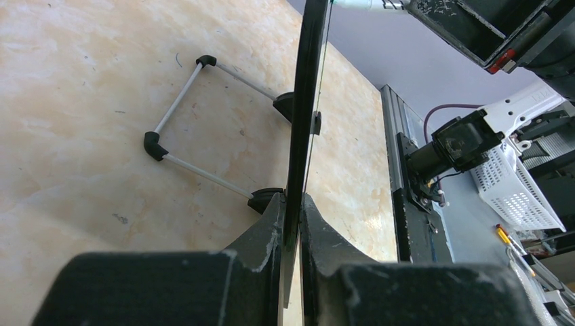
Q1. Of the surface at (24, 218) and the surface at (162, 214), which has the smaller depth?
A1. Of the surface at (24, 218) and the surface at (162, 214), the lower depth value goes to the surface at (24, 218).

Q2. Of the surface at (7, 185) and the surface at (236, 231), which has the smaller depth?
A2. Of the surface at (7, 185) and the surface at (236, 231), the lower depth value goes to the surface at (7, 185).

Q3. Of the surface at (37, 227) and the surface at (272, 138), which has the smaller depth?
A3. Of the surface at (37, 227) and the surface at (272, 138), the lower depth value goes to the surface at (37, 227).

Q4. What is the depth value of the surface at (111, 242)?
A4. In this image, the depth of the surface at (111, 242) is roughly 18.4 centimetres.

